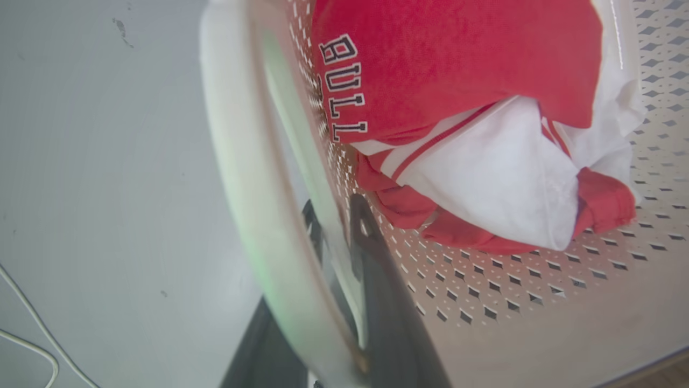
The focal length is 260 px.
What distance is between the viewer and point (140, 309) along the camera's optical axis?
1.348 feet

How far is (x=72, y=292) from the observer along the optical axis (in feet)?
1.331

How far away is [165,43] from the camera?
1.149 ft

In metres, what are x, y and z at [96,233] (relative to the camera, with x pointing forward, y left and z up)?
(0.404, 0.394, -0.078)

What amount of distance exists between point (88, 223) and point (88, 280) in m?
0.091

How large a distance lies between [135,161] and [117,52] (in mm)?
154

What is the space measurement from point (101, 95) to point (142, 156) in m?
0.099

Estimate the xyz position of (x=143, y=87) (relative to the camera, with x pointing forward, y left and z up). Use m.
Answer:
(0.364, 0.283, 0.137)

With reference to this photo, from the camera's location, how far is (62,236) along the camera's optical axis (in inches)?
15.64

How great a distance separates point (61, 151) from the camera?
15.09 inches

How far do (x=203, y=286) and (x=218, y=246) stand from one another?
0.236 ft

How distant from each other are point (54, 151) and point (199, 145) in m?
0.230

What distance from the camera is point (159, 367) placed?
42.6cm

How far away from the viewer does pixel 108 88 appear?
0.362 meters

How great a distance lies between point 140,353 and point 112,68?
450 mm

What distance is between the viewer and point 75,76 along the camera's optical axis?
355 mm

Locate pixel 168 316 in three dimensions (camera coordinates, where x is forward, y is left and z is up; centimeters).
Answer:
(41.4, 28.3, -21.1)

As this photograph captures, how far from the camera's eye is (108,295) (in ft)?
1.340
